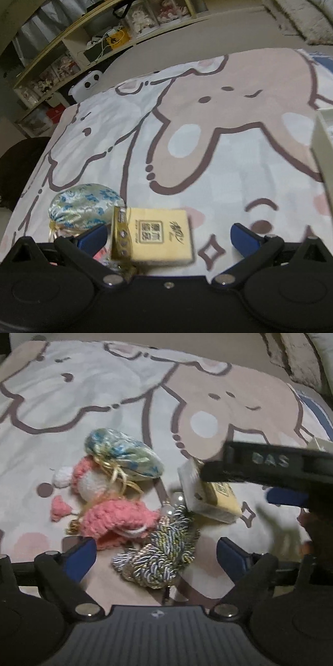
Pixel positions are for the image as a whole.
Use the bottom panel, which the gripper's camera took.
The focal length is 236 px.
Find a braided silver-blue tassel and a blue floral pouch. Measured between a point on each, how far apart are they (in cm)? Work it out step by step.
Braided silver-blue tassel: at (161, 552), depth ≈ 18.9 cm
Blue floral pouch: at (123, 455), depth ≈ 20.3 cm
Difference in the image plane ≈ 8.8 cm
Depth difference = 20.3 - 18.9 = 1.4 cm
Total distance = √(difference in the image plane² + depth difference²) = √(8.8² + 1.4²) = 8.9 cm
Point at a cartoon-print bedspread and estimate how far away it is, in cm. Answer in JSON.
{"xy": [95, 389], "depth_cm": 36.6}
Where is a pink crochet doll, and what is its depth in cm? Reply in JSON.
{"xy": [106, 508], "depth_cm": 18.7}
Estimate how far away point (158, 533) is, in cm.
20.1
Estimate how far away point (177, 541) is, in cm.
20.0
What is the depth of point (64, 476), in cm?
24.9
